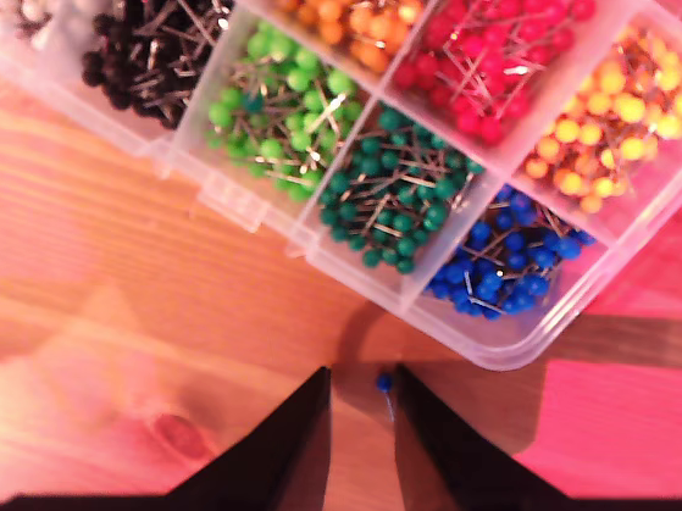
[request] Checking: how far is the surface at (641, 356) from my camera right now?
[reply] 12.0 centimeters
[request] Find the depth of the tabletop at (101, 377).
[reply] 14.2 centimeters
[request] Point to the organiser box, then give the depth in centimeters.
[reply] (492, 339), 10.8 centimeters
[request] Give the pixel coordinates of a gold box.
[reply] not in view
